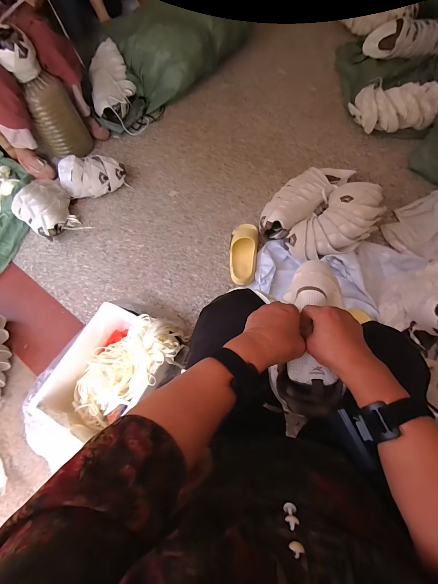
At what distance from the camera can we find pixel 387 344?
46.4 cm

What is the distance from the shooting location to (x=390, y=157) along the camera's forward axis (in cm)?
116.1

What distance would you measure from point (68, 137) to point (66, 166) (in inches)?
5.77

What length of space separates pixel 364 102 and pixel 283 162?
15.92 inches

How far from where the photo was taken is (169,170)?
46.82 inches

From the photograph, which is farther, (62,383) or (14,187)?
(14,187)

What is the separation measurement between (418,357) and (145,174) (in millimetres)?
1189

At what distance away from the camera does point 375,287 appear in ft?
3.011

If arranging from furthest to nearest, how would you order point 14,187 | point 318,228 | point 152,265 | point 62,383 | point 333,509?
point 14,187 > point 152,265 > point 318,228 > point 62,383 > point 333,509

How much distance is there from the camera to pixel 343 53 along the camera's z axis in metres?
1.417

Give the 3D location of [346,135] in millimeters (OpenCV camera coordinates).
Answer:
(568, -699, 1223)

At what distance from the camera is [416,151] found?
108.4cm

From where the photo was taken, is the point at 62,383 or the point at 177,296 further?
the point at 177,296

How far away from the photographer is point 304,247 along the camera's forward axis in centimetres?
91.9

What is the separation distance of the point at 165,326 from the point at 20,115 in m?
0.946

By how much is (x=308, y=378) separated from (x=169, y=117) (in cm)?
143.3

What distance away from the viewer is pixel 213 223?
3.564ft

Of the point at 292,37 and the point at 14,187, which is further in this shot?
the point at 292,37

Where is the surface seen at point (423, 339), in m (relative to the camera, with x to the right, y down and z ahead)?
(0.562, 0.131, 0.753)

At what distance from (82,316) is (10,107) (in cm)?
76.0

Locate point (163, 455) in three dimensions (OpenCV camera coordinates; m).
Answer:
(-0.050, 0.145, 0.243)

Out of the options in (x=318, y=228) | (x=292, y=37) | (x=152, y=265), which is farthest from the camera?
(x=292, y=37)

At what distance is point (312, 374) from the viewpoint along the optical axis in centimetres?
39.3
